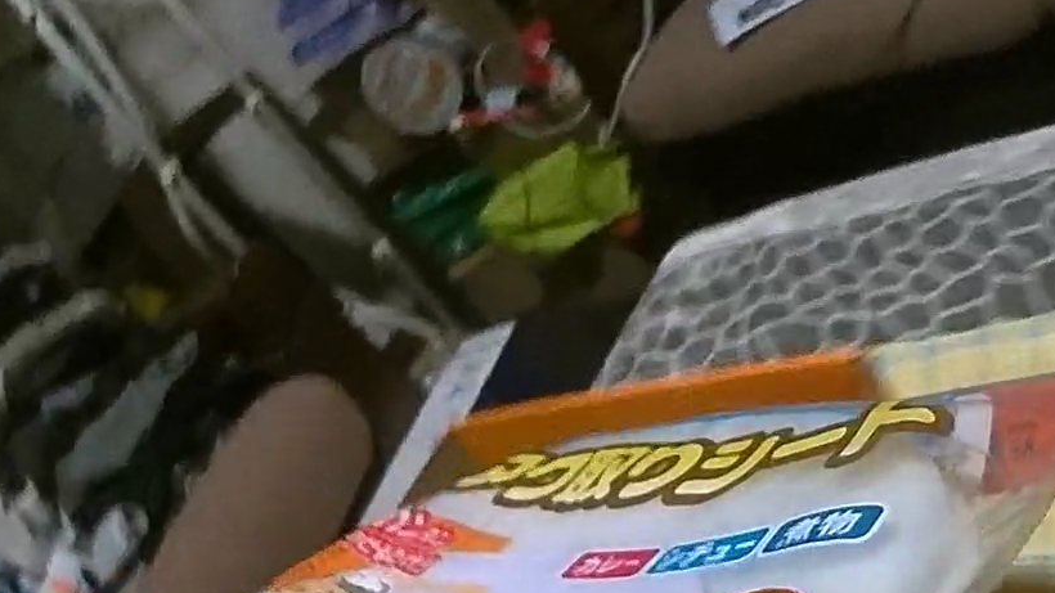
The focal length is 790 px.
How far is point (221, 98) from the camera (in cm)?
108.8
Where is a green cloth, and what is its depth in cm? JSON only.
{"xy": [570, 193], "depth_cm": 128.4}
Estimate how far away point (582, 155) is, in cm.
125.2
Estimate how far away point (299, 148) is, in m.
1.148
